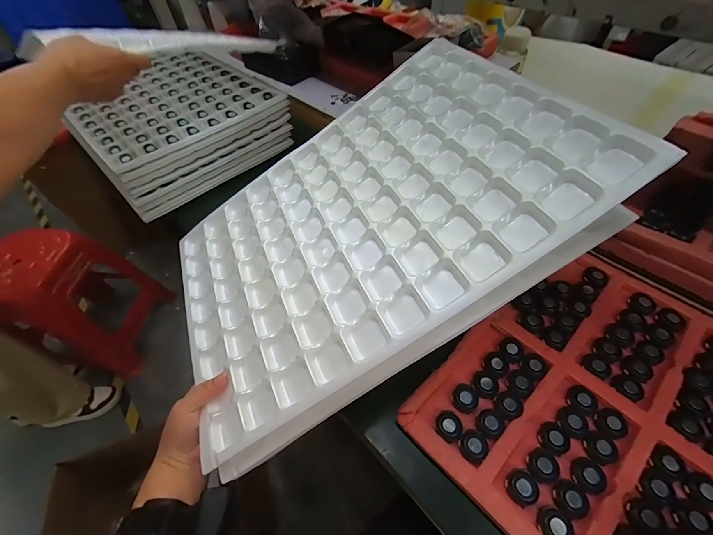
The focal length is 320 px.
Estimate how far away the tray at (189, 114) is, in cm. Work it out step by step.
Edges: (64, 119), (287, 101)
Actual size ≈ 47.8 cm
Size in pixels = sqrt((287 - 64)^2 + (119 - 101)^2) = 224 px
Distance from the camera = focal length * actual size / size in pixels = 320 * 47.8 / 224 = 68.3 cm
